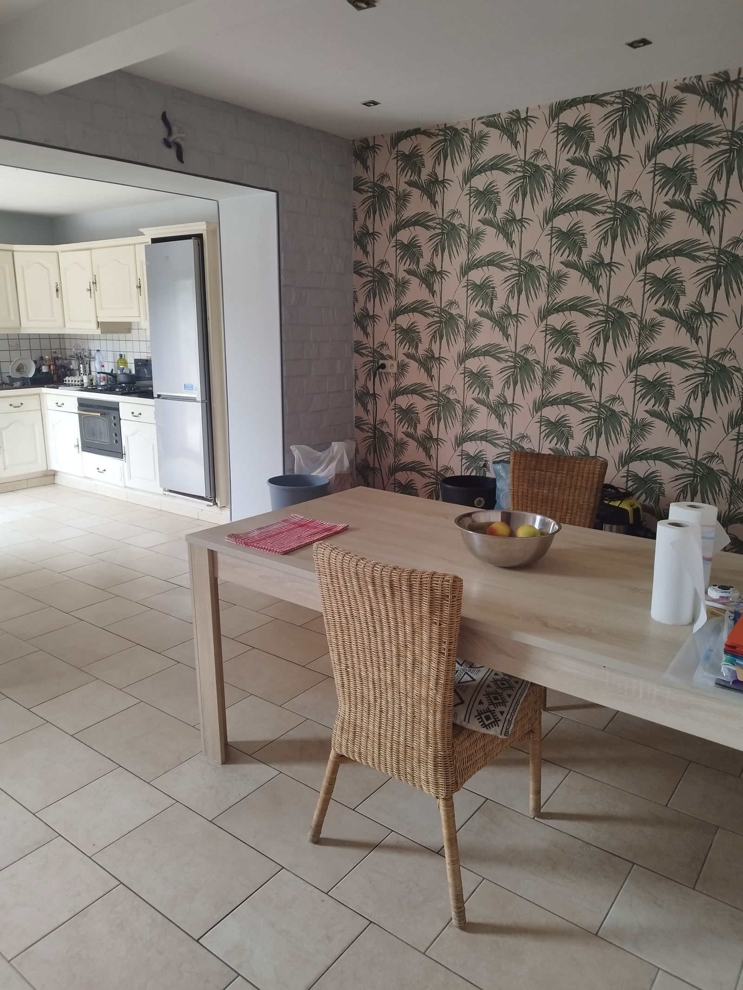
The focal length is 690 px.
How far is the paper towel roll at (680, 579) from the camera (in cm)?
156.8
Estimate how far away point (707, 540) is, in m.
1.676
